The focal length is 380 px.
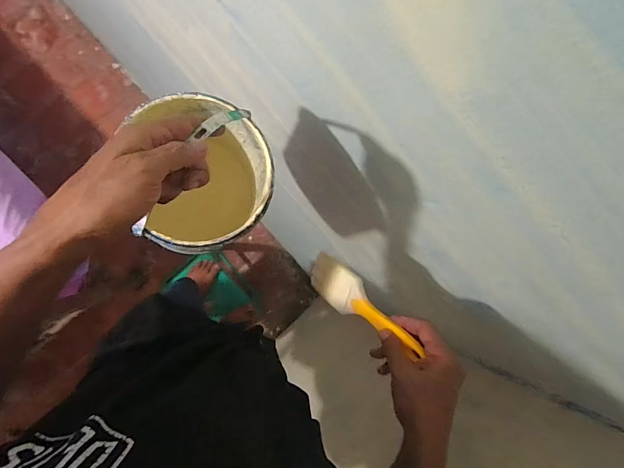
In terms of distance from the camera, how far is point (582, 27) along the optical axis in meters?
0.21

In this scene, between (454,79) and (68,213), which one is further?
(454,79)

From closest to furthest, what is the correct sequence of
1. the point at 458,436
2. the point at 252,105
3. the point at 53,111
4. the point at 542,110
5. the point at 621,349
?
the point at 542,110
the point at 621,349
the point at 458,436
the point at 252,105
the point at 53,111

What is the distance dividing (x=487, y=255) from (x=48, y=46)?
210.9cm

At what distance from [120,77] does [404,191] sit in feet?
5.67

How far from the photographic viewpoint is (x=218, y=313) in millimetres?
1346

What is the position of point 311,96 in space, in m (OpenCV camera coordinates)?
(-0.002, -0.194, 0.523)

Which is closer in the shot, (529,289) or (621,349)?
(621,349)

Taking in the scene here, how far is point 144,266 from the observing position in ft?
5.64

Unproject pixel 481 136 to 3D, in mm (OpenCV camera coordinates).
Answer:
(146, -85, 335)

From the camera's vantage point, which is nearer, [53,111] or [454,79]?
[454,79]

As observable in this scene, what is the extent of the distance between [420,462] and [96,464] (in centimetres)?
30.7

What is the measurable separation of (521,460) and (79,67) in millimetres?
2085

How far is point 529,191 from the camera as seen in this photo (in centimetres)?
33.8

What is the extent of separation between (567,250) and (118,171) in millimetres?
377

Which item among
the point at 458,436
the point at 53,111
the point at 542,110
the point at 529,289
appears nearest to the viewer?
the point at 542,110

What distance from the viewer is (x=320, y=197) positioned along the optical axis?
0.85 metres

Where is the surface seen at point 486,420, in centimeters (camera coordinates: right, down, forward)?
(27.7, 29.8, 64.5)

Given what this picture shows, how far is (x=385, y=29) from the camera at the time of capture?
326mm

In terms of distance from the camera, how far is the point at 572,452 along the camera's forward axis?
1.782ft

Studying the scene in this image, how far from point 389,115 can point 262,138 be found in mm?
150

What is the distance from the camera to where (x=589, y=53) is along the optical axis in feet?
0.72

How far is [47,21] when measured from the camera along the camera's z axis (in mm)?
1704
